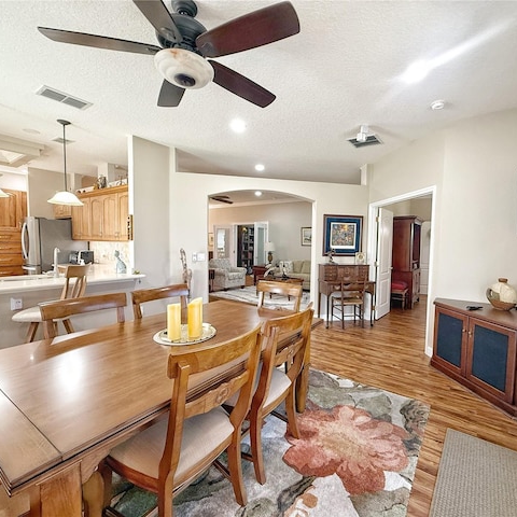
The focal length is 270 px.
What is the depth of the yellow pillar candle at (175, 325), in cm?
160.4
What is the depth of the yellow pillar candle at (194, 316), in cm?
165.7
